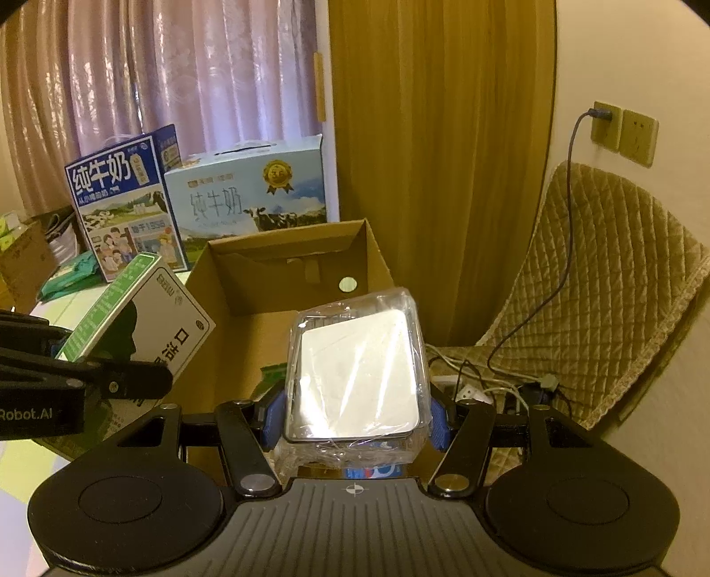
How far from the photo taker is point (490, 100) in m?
0.552

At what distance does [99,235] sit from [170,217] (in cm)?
17.6

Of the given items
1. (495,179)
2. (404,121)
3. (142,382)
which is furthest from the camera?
(495,179)

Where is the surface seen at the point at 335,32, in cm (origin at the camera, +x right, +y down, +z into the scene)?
(-3.2, -50.5, 45.4)

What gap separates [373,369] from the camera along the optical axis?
0.423 feet

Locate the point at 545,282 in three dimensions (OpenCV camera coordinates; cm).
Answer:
(41.4, -5.7, 63.3)

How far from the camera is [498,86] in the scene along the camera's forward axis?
0.534 metres

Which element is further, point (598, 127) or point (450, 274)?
point (450, 274)

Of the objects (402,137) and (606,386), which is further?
(402,137)

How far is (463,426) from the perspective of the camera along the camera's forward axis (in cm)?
8.3

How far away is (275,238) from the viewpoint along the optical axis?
406 mm

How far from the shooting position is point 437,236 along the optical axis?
74.6cm

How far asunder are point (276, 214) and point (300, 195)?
0.173 ft

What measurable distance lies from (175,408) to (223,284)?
0.379m

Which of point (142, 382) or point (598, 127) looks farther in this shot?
point (598, 127)

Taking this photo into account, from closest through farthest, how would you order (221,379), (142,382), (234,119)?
(142,382), (221,379), (234,119)

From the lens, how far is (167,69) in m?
0.978

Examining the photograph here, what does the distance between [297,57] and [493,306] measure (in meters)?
1.178

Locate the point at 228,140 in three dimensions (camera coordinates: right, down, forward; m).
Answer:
(-0.537, -0.727, 1.239)

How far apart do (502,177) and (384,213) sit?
290 mm

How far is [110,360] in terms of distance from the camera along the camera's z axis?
0.122 meters

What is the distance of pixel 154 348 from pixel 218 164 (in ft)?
1.383

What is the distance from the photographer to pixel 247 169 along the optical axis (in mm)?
479
